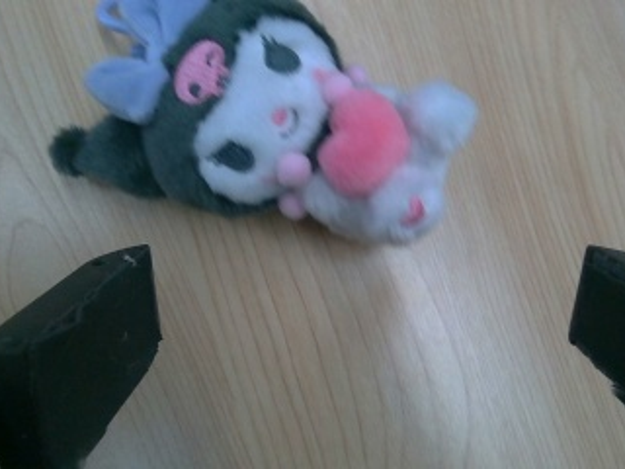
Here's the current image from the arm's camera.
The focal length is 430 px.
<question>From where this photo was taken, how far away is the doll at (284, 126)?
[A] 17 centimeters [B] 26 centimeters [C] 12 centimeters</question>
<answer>[C] 12 centimeters</answer>
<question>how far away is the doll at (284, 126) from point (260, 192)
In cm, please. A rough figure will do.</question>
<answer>2 centimeters</answer>
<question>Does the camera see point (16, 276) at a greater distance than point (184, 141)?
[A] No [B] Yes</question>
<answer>[B] Yes</answer>
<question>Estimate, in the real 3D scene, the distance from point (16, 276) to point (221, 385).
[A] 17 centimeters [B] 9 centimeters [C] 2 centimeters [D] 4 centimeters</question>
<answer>[B] 9 centimeters</answer>
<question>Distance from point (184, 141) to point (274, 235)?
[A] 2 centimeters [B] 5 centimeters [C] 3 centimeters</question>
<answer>[B] 5 centimeters</answer>
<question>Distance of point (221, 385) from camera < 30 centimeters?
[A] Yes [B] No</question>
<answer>[A] Yes</answer>
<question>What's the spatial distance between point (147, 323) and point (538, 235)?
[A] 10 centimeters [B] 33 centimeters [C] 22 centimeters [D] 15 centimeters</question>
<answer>[D] 15 centimeters</answer>
